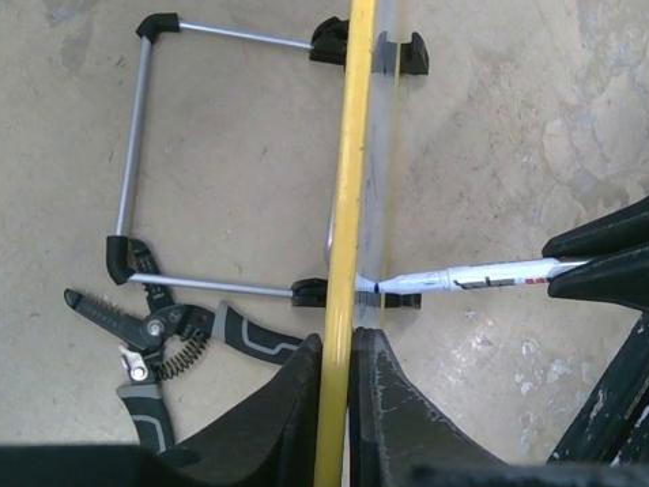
Query: From fingertips to the white marker, what's the distance in inches?
Result: 4.3 inches
